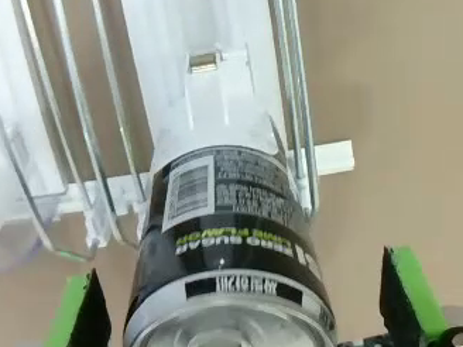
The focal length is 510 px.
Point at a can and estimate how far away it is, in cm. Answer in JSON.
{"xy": [229, 326], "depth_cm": 11.5}
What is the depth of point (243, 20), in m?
0.226
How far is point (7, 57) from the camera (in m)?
0.227
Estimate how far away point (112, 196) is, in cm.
25.9
